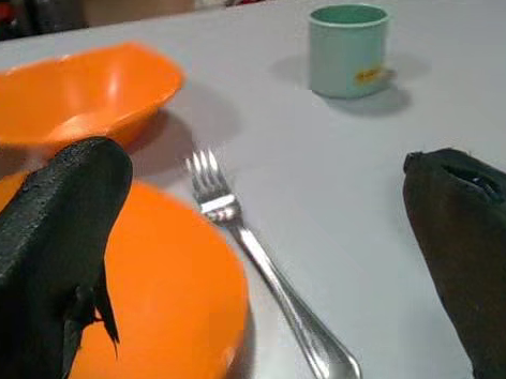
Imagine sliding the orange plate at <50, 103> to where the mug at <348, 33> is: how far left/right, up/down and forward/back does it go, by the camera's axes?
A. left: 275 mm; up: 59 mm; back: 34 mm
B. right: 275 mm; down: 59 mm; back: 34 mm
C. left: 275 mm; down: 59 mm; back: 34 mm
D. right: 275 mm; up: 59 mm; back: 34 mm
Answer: D
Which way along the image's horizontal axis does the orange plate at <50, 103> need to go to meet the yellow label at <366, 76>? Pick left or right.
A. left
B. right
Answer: B
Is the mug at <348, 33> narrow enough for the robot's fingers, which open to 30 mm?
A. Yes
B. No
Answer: B
